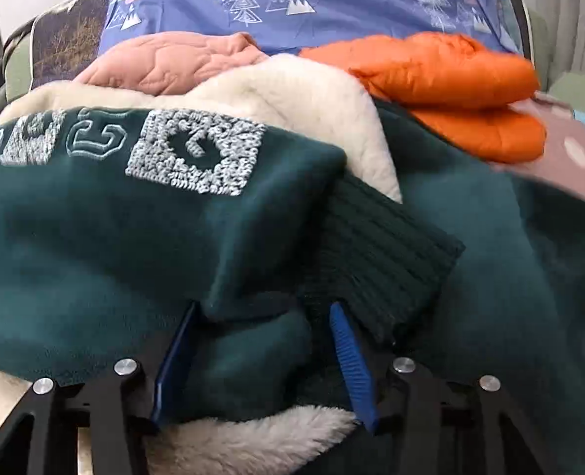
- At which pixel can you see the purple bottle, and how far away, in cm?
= Purple bottle not visible.
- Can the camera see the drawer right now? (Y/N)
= N.
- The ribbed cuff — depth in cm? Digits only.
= 10
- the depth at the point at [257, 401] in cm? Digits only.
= 9
